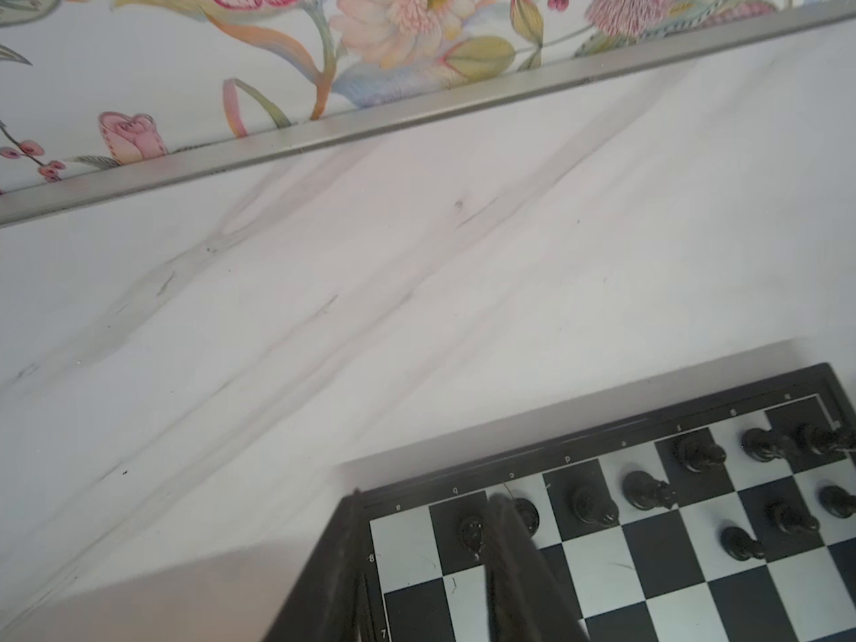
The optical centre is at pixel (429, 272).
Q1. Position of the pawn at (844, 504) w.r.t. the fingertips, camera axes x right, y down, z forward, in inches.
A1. (9.2, 2.9, 6.1)

